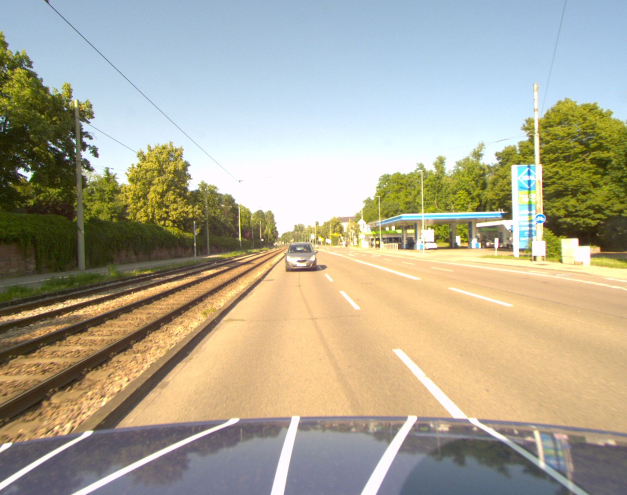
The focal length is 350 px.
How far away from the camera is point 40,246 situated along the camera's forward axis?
56.5 feet

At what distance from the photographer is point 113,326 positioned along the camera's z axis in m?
7.64

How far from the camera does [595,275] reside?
1584 cm

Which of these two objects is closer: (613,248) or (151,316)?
(151,316)

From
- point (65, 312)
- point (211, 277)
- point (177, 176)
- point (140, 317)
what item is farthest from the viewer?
point (177, 176)

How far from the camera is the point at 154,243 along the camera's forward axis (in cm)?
3148

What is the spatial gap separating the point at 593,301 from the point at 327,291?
7431 mm

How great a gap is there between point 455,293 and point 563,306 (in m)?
2.84

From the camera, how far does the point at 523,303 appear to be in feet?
30.0

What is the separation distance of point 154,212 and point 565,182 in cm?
4482

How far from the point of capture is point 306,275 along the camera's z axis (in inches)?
694

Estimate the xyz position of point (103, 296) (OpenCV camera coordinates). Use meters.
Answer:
(-7.65, 1.79, 12.11)

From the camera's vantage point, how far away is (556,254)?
77.9ft

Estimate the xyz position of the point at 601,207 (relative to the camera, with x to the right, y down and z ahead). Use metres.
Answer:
(26.52, -3.72, 33.44)

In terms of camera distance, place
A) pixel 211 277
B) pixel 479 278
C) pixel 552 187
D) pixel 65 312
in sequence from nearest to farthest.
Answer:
pixel 65 312 → pixel 479 278 → pixel 211 277 → pixel 552 187

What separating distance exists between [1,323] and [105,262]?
680 inches

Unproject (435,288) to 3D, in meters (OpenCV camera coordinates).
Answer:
(4.18, 1.41, 12.22)

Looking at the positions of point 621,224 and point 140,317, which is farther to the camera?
point 621,224

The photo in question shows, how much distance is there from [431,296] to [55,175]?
83.5 ft

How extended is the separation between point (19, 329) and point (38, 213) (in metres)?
16.1

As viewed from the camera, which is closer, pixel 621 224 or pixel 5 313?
pixel 5 313

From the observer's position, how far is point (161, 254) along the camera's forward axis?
3416 centimetres

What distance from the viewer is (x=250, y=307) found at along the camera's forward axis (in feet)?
30.0
